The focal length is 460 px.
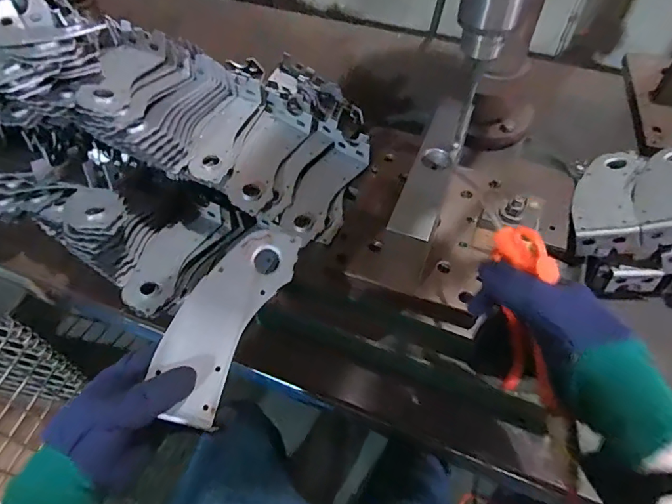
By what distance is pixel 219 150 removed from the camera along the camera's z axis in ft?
1.907

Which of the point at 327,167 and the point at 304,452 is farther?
the point at 304,452

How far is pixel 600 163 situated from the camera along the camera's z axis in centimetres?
63.0

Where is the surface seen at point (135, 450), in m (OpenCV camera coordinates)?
(-0.152, 0.150, 0.345)

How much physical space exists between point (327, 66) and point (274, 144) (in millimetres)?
479

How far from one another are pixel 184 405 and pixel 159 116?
36.4 cm

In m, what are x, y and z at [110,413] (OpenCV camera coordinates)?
(-0.162, 0.116, 0.328)

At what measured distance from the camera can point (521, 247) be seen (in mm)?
371

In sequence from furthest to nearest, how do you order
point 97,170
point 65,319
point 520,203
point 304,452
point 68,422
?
point 65,319
point 304,452
point 97,170
point 520,203
point 68,422

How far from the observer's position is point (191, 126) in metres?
0.585

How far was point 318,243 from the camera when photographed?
1.791ft

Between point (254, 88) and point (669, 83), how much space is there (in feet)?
2.267

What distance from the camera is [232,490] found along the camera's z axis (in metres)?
0.595

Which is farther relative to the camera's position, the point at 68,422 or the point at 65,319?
the point at 65,319

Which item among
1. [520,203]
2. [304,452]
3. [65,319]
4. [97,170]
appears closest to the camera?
[520,203]

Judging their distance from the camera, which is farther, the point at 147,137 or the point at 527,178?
the point at 527,178

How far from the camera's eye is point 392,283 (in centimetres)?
49.5

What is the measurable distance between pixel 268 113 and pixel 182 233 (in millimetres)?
213

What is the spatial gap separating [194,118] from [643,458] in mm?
576

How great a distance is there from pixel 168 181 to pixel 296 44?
532 millimetres

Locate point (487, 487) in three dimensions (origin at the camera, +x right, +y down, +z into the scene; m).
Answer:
(0.363, 0.564, 1.089)

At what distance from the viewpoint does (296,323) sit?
55.6 centimetres

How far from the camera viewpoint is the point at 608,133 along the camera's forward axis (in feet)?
2.487
